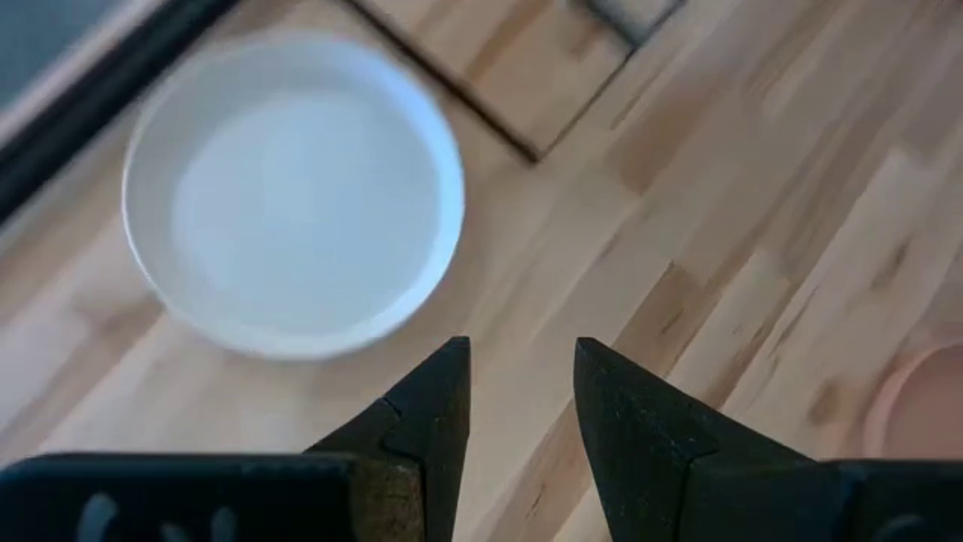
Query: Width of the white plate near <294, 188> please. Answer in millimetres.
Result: ~192 millimetres
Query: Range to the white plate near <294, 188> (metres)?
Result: ~0.297 metres
